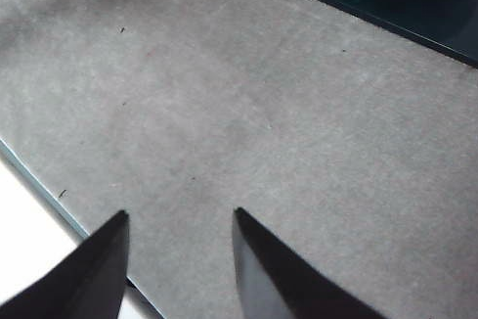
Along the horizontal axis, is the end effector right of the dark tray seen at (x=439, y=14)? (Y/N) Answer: N
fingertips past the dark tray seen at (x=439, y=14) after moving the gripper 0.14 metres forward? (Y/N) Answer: N
